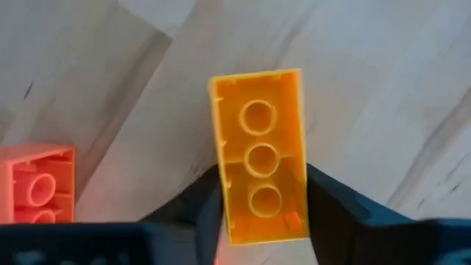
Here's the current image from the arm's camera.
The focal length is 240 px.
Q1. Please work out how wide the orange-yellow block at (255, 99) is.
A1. My estimate is 32 millimeters.

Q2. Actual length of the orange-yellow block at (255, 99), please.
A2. Estimated 62 millimeters.

